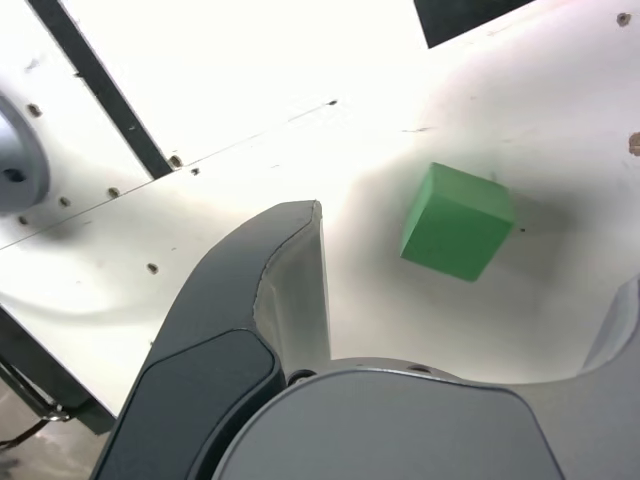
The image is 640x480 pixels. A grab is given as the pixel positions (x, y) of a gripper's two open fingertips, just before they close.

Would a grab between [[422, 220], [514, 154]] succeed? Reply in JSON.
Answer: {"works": false, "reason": "finger_hits_object"}

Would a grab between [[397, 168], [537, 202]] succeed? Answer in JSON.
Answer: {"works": true}

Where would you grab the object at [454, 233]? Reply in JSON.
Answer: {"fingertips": [[393, 161], [508, 255]]}

